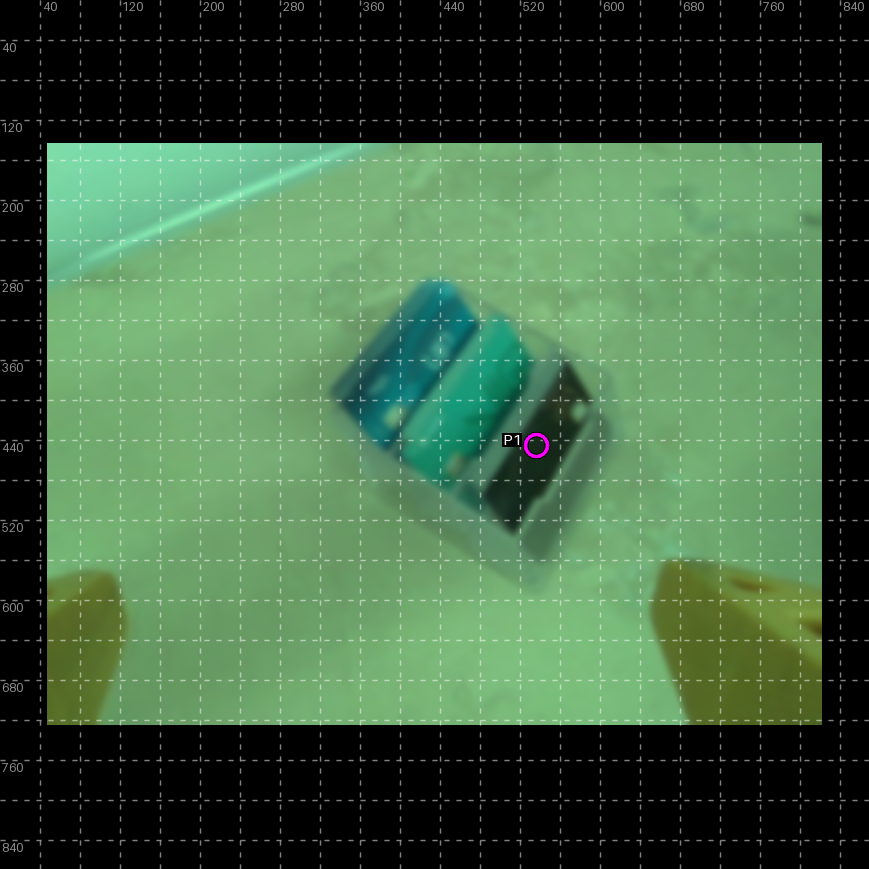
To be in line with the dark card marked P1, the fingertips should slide 7 centimeters to the right.
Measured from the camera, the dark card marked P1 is 25 centimeters away.
